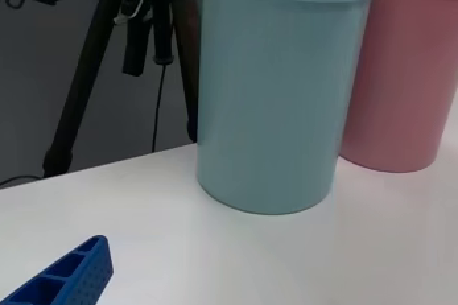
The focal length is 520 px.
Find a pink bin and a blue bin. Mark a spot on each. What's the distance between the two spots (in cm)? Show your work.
Pink bin: at (416, 40), depth ≈ 51.4 cm
Blue bin: at (277, 61), depth ≈ 41.0 cm
Gap in the image plane ≈ 13.4 cm
Depth gap = 51.4 − 41.0 = 10.4 cm
Straight-line distance = √(gap in the image plane² + depth gap²) = √(13.4² + 10.4²) = 17.0 cm
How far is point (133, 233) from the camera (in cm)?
43.6
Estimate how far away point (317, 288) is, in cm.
41.4
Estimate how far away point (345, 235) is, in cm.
47.7
